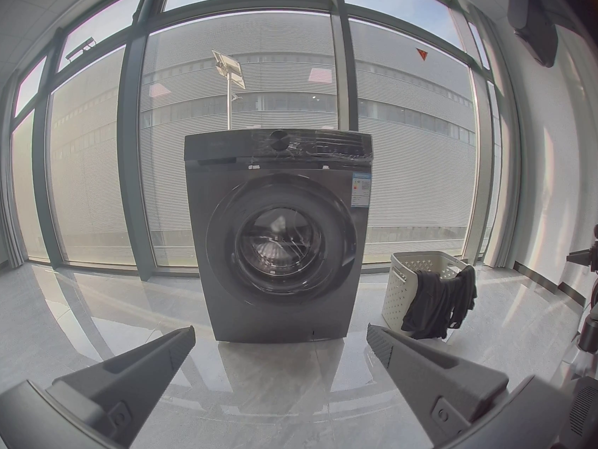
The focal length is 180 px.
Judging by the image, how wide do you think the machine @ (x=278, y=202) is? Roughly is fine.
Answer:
58 cm
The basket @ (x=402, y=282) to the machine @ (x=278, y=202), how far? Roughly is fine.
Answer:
63 cm
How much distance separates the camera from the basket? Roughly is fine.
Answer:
68 cm
